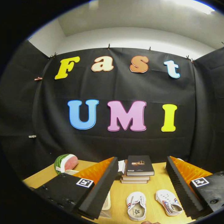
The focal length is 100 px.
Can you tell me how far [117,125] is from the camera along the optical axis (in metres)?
0.937

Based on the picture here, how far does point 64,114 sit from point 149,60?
1.139 m

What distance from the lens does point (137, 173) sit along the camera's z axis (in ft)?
1.512

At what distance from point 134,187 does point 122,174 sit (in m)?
0.115

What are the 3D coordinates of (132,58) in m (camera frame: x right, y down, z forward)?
(0.171, -0.689, 0.981)

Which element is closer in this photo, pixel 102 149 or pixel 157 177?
pixel 157 177

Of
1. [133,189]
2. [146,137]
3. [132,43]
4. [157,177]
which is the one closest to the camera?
[133,189]

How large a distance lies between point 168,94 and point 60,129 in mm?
1199

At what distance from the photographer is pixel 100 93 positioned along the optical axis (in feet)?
3.194

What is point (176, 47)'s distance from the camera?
3.276 feet

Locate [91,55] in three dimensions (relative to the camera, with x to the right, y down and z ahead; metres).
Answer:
(-0.302, -0.729, 1.020)

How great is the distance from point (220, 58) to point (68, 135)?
71.23 inches

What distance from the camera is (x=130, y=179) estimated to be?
0.469 metres

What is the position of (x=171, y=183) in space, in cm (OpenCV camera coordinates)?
(29.8, 49.1, 38.1)

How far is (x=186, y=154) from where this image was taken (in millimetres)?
833

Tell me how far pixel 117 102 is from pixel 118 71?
14.31 inches

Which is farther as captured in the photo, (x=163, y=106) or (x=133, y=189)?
(x=163, y=106)

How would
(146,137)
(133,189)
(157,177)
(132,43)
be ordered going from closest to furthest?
(133,189) → (157,177) → (146,137) → (132,43)

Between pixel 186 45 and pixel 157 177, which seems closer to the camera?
pixel 157 177

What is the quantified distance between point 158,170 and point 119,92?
835mm

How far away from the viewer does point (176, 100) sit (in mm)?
904

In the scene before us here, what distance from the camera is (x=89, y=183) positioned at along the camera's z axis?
0.070 meters

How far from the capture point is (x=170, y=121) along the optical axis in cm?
89.0
